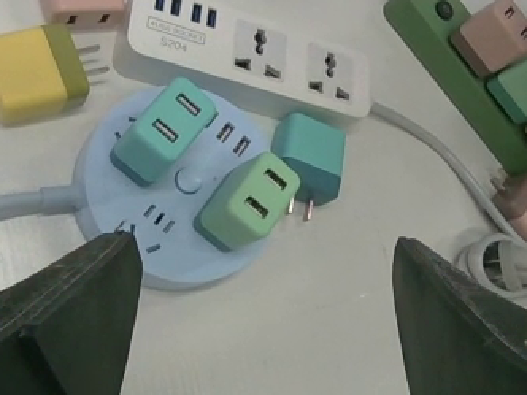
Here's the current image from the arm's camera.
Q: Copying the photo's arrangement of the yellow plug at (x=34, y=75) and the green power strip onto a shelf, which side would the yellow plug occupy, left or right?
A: Left.
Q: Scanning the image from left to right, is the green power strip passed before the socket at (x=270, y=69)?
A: No.
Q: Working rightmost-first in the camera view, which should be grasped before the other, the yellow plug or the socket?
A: The socket.
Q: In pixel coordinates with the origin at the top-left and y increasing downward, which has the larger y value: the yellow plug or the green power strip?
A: The yellow plug.
